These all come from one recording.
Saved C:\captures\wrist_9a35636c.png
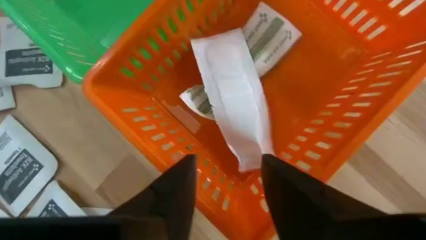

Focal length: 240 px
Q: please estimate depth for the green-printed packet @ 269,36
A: 0.161 meters
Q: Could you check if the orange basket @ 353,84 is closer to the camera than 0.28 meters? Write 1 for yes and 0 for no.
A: 1
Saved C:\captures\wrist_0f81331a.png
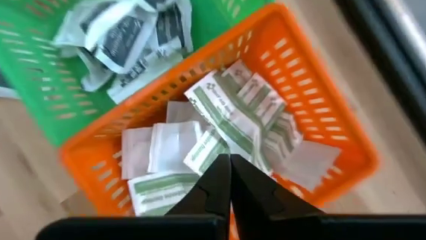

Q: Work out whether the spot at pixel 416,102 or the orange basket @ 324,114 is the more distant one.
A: The spot at pixel 416,102
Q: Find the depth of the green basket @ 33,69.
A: 0.150 meters
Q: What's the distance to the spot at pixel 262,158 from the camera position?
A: 0.178 meters
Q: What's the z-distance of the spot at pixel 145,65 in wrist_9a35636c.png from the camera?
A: 0.135 meters
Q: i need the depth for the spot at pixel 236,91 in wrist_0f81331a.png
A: 0.180 meters
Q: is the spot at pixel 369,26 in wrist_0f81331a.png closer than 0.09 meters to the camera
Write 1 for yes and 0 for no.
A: 0
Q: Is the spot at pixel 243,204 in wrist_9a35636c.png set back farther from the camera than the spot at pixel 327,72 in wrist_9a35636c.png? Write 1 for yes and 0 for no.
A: 0
